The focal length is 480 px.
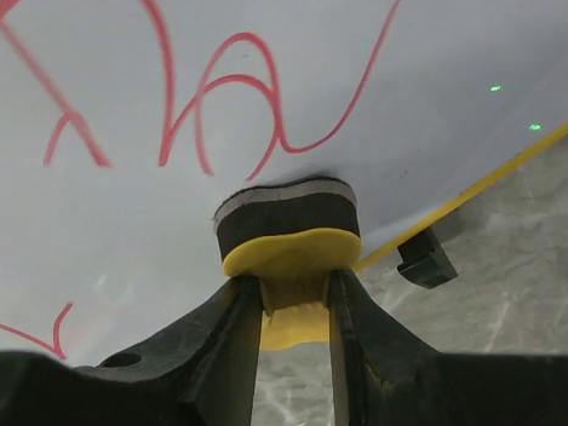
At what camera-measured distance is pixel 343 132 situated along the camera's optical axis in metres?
0.12

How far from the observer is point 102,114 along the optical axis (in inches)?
3.85

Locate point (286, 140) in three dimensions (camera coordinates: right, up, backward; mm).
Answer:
(1, 17, -113)

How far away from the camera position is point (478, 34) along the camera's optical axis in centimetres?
10.5

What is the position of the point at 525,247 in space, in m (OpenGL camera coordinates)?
(0.101, -0.014, -0.193)

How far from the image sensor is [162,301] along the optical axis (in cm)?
15.1

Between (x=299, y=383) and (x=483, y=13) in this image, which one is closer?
(x=483, y=13)

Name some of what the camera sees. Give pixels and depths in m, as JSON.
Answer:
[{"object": "red scribbles", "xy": [170, 90], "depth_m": 0.097}, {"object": "whiteboard", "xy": [423, 35], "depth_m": 0.101}]

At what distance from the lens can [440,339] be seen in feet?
0.75

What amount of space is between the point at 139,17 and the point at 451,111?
3.04 inches

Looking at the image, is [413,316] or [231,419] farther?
[413,316]

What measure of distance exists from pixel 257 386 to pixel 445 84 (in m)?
0.21

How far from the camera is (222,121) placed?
105mm

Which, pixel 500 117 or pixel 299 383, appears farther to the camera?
pixel 299 383

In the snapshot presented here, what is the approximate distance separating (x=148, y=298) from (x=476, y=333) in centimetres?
15.6

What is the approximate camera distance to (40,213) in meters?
0.12

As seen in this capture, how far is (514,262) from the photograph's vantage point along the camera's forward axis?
0.647ft

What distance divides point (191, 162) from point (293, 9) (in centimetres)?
4.2
